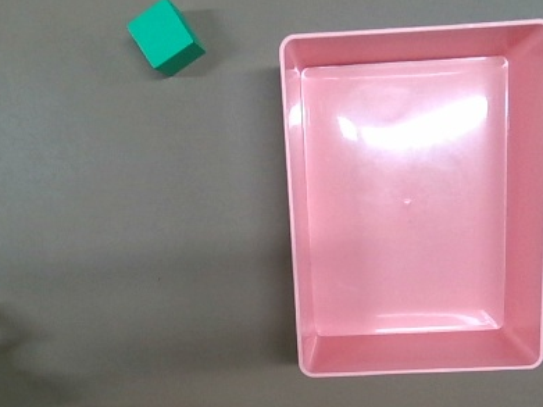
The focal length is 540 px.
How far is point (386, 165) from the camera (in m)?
0.587
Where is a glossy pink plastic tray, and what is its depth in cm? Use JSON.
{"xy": [418, 129], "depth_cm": 57.7}
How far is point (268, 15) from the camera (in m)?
0.558
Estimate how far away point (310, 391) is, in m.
0.650
